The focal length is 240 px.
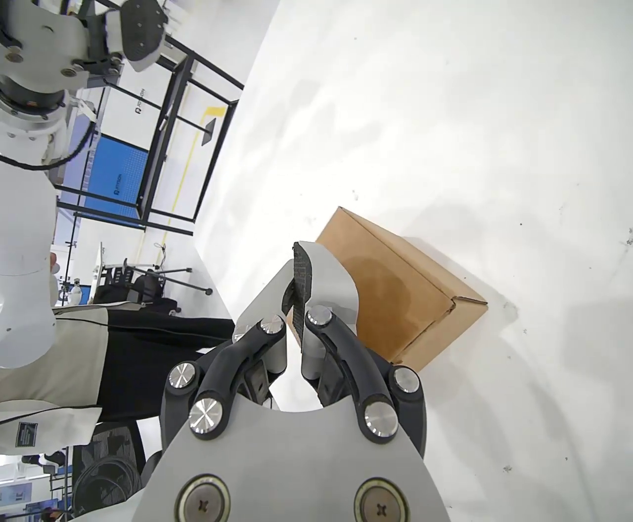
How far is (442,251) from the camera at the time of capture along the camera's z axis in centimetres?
16.8

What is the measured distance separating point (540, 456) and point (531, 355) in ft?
0.17

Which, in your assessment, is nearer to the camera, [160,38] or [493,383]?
[493,383]

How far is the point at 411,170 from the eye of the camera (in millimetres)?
196

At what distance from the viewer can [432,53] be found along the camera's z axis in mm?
197

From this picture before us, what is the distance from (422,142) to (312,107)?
0.568ft

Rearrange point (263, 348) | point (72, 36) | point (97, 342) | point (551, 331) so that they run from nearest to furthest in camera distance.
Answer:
point (263, 348) → point (551, 331) → point (72, 36) → point (97, 342)

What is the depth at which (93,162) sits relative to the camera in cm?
251.4

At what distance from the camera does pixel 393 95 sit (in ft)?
0.72

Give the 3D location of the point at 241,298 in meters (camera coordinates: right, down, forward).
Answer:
(-0.090, 0.069, 0.350)

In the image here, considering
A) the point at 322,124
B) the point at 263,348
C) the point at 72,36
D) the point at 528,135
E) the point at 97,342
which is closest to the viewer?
the point at 263,348

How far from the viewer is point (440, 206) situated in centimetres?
17.5

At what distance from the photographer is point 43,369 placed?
20.41 inches

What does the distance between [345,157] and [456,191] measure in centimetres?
12.2

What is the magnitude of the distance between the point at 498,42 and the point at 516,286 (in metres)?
0.18

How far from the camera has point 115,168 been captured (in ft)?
8.68

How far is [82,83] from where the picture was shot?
7.97 inches

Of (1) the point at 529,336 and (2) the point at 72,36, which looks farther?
(2) the point at 72,36

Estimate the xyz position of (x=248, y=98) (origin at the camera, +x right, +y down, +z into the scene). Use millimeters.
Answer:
(-106, -296, 458)

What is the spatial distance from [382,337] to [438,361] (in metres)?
0.08

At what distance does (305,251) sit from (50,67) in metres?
0.26

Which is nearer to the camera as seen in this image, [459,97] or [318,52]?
[459,97]

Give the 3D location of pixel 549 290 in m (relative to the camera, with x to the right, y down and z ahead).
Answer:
(0.138, 0.022, 0.123)
